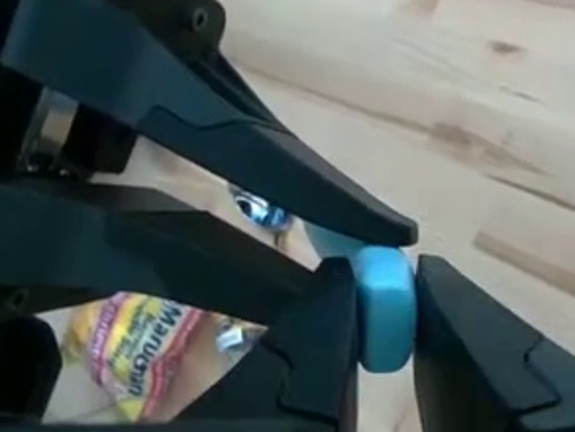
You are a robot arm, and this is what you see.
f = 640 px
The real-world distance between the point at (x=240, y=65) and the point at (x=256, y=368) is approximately 52.7 cm.
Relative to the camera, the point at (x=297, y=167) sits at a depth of 11.1 cm.
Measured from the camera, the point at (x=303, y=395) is 6.4 cm away.
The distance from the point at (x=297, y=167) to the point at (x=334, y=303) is 3.1 cm.
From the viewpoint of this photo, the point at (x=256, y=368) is 7.0 cm away.
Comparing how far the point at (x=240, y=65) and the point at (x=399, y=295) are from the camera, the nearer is the point at (x=399, y=295).
